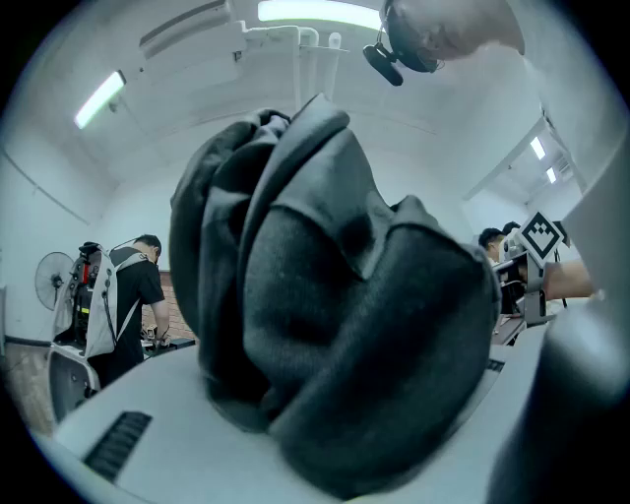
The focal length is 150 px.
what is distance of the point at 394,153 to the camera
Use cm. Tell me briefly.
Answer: The point at 394,153 appears at a camera distance of 195 cm.
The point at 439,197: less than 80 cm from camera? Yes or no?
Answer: no
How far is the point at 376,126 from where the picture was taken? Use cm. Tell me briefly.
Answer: Seen from the camera, the point at 376,126 lies at a depth of 160 cm.
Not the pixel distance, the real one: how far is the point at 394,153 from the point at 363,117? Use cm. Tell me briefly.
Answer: The estimated distance from the point at 363,117 to the point at 394,153 is 79 cm.
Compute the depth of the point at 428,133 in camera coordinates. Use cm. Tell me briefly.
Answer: The camera is separated from the point at 428,133 by 163 cm.
